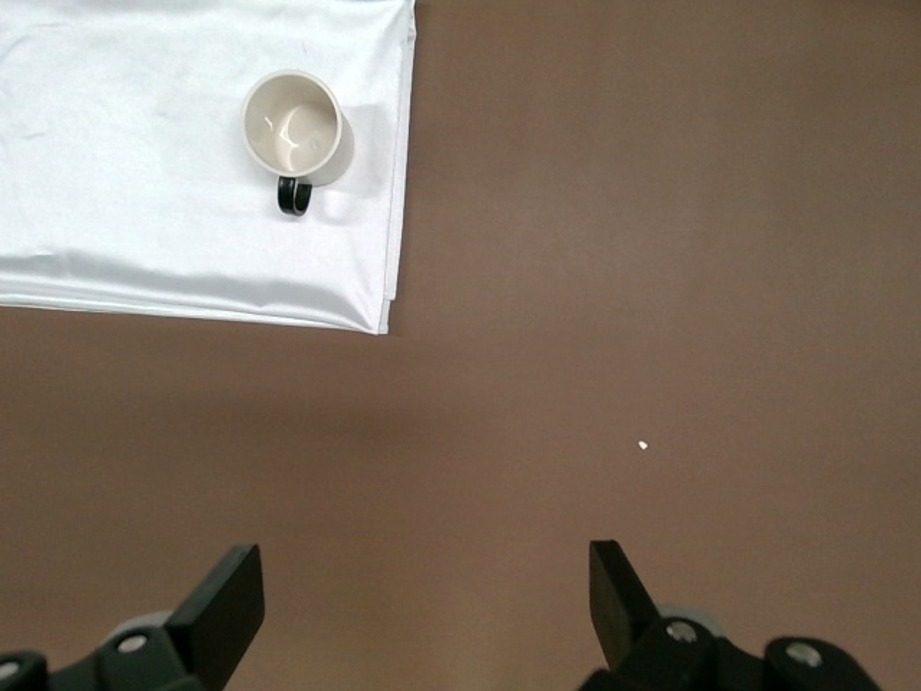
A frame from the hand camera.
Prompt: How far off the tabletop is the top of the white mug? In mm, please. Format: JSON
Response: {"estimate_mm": 50}

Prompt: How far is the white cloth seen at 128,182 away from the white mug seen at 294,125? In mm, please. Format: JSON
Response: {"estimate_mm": 190}

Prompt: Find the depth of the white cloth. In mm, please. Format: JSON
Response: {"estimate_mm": 597}

